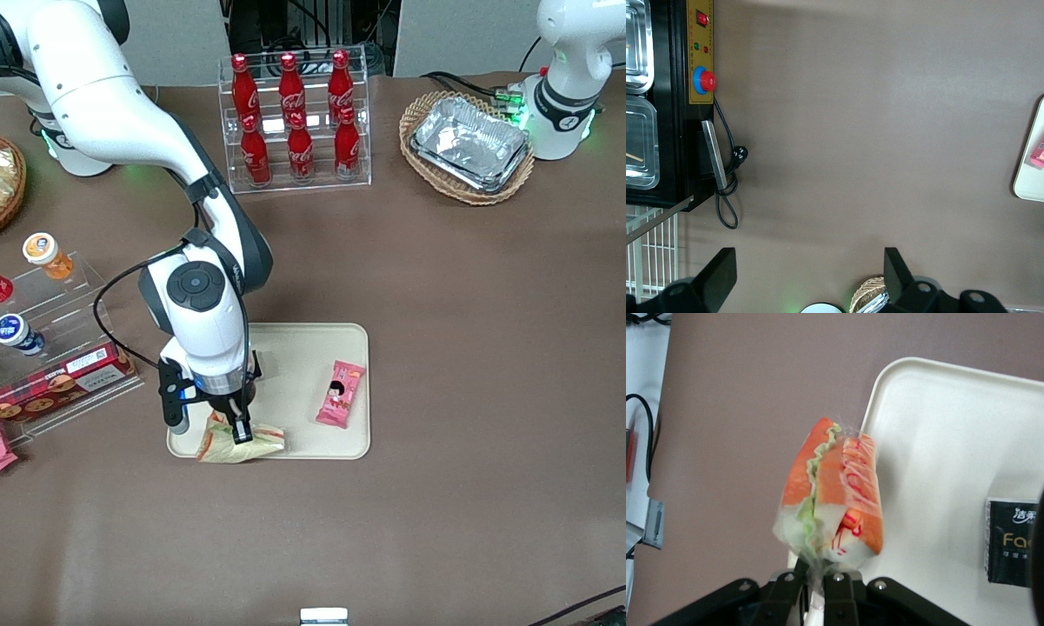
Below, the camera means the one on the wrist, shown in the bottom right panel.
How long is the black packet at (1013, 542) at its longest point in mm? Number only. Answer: 71
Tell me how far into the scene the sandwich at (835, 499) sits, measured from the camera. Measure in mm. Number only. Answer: 128
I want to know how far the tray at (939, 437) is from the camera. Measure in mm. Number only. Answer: 244
